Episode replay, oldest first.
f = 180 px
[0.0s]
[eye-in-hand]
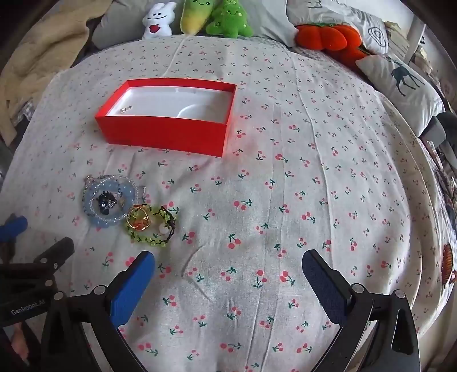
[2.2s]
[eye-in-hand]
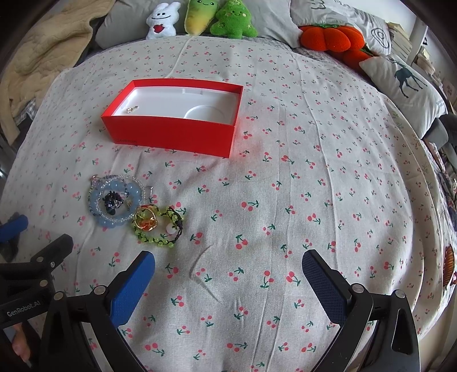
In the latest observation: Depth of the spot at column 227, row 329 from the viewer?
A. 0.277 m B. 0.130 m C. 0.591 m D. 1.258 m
B
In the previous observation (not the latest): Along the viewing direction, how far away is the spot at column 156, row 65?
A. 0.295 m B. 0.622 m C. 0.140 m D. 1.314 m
A
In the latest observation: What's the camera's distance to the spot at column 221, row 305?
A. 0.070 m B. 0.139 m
B
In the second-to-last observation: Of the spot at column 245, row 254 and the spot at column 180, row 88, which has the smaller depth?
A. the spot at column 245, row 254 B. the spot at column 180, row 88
A
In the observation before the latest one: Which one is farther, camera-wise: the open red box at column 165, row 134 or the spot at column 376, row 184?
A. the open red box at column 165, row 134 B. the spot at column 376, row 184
B
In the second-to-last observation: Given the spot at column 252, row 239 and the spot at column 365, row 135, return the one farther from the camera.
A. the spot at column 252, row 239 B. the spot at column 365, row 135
B
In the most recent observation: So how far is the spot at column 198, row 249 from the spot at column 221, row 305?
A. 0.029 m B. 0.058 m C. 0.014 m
B
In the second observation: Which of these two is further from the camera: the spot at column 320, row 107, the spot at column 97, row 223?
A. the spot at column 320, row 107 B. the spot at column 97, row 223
A
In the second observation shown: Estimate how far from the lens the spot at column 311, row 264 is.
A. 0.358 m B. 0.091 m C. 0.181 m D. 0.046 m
B
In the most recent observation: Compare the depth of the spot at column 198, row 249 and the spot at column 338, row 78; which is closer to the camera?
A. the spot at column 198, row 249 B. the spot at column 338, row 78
A
